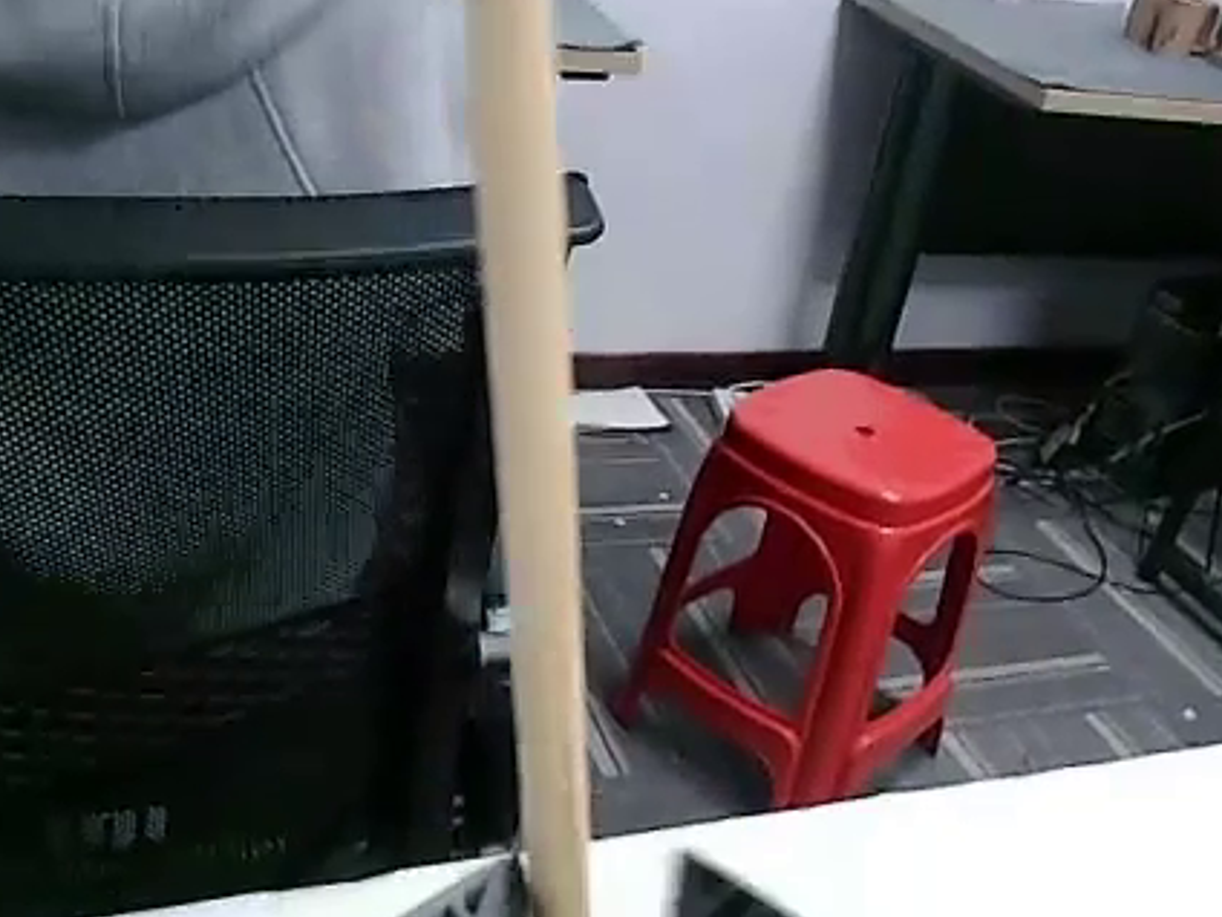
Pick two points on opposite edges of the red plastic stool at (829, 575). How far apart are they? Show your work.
True span ≈ 42.6 cm
Edge pixels: (762, 759), (897, 391)
Span in the image = √((897 - 762)² + (759 - 391)²) = 392 px
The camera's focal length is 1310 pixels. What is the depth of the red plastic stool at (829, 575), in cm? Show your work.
Distance = focal length · true span / span in the image = 1310 · 42.6 / 392 = 142.4 cm
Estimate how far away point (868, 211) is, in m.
2.17
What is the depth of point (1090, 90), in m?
1.71
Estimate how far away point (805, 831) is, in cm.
44.6
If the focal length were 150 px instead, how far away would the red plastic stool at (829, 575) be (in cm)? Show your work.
Distance = focal length · true span / span in the image = 150 · 42.6 / 392 = 16.3 cm
